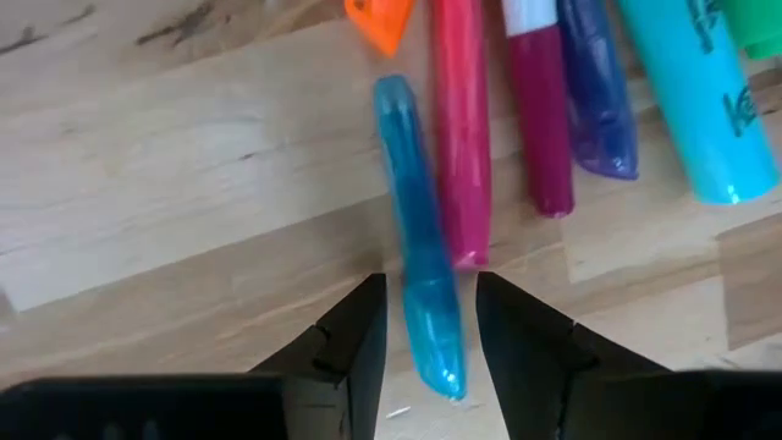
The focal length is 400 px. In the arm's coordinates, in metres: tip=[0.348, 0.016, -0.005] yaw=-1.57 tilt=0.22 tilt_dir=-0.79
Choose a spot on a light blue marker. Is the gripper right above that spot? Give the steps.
Light blue marker: pixel (418, 293)
Where the gripper would land: (435, 288)
Gap right in the image ≈ -0.006 m
Gap up in the image ≈ 0.000 m
Image right, in the arm's axes = (cos(yaw), sin(yaw)) = (cos(-1.57), sin(-1.57)) = (0.001, -1.000)
Image up, in the arm's axes = (-sin(yaw), cos(yaw)) = (1.000, 0.001)
Move = gap right · image right + gap up · image up = -0.006 · (0.001, -1.000) + 0.000 · (1.000, 0.001) = (0.000, 0.006) m
Target = tip + move = (0.348, 0.016) + (0.000, 0.006) = (0.348, 0.022) m
Distance to move = √(0.000² + 0.006²) = 0.006 m
Lined up (within 0.02 m)? 0.006 < 0.02, so yes
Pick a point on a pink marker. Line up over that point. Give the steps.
Pink marker: pixel (461, 135)
Where the gripper would land: (435, 288)
Gap right in the image ≈ 0.004 m
Gap up in the image ≈ 0.041 m
Image right, in the arm's axes = (cos(yaw), sin(yaw)) = (cos(-1.57), sin(-1.57)) = (0.001, -1.000)
Image up, in the arm's axes = (-sin(yaw), cos(yaw)) = (1.000, 0.001)
Move = gap right · image right + gap up · image up = 0.004 · (0.001, -1.000) + 0.041 · (1.000, 0.001) = (0.041, -0.004) m
Target = tip + move = (0.348, 0.016) + (0.041, -0.004) = (0.389, 0.012) m
Distance to move = √(0.041² + (-0.004)²) = 0.041 m
Lined up before the move (within 0.02 m)? 0.041 ≥ 0.02, so no
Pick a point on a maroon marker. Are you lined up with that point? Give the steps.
Maroon marker: pixel (538, 110)
Where the gripper would land: (435, 288)
Gap right in the image ≈ 0.023 m
Gap up in the image ≈ 0.047 m
Image right, in the arm's axes = (cos(yaw), sin(yaw)) = (cos(-1.57), sin(-1.57)) = (0.001, -1.000)
Image up, in the arm's axes = (-sin(yaw), cos(yaw)) = (1.000, 0.001)
Move = gap right · image right + gap up · image up = 0.023 · (0.001, -1.000) + 0.047 · (1.000, 0.001) = (0.047, -0.023) m
Target = tip + move = (0.348, 0.016) + (0.047, -0.023) = (0.395, -0.007) m
Distance to move = √(0.047² + (-0.023)²) = 0.052 m
Lined up (within 0.02 m)? 0.052 ≥ 0.02, so no
